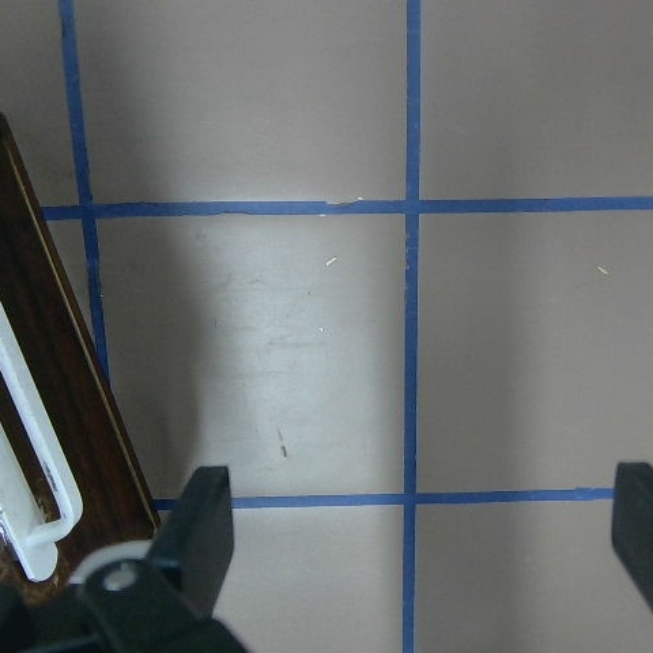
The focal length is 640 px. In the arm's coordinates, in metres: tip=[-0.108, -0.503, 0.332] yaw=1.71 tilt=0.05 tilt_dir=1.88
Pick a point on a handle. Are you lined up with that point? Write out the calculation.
Handle: pixel (33, 536)
Going straight down, the gripper lands at: (381, 289)
Gap right in the image ≈ -0.194 m
Gap up in the image ≈ -0.107 m
Image right, in the arm's axes = (cos(yaw), sin(yaw)) = (cos(1.71), sin(1.71)) = (-0.139, 0.990)
Image up, in the arm's axes = (-sin(yaw), cos(yaw)) = (-0.990, -0.139)
Move = gap right × image right + gap up × image up = -0.194 × (-0.139, 0.990) + (-0.107) × (-0.990, -0.139) = (0.133, -0.177) m
Target = tip + move = (-0.108, -0.503) + (0.133, -0.177) = (0.025, -0.680) m
Length of the move = √(0.133² + (-0.177)²) = 0.221 m
Lined up (within 0.02 m)? 0.221 ≥ 0.02, so no
